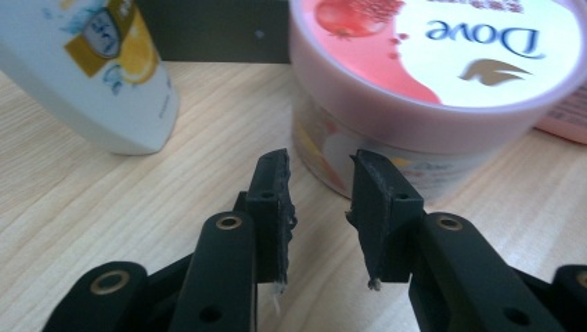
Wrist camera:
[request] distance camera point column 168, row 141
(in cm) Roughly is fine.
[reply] 15 centimetres
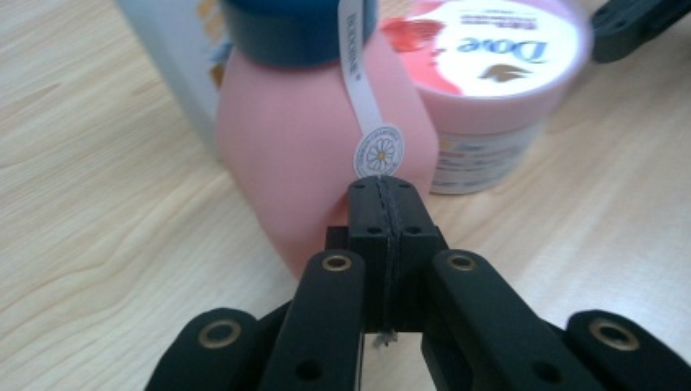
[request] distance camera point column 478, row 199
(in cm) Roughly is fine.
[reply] 19 centimetres
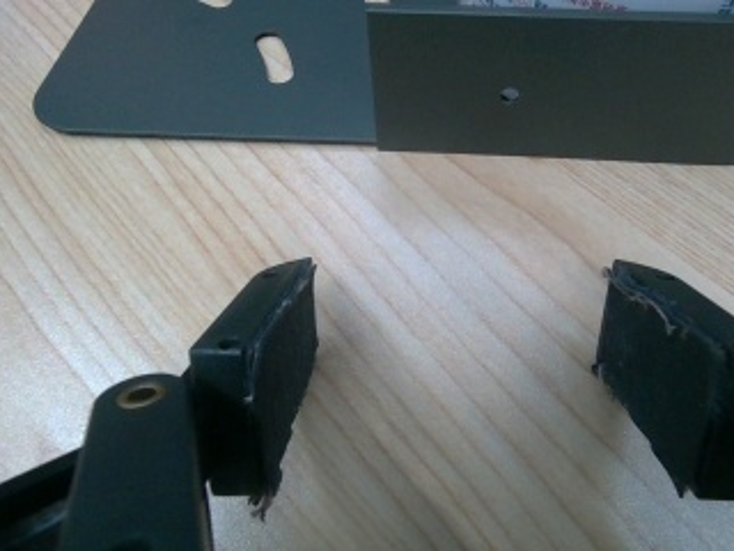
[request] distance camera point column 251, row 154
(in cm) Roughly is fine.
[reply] 14 centimetres
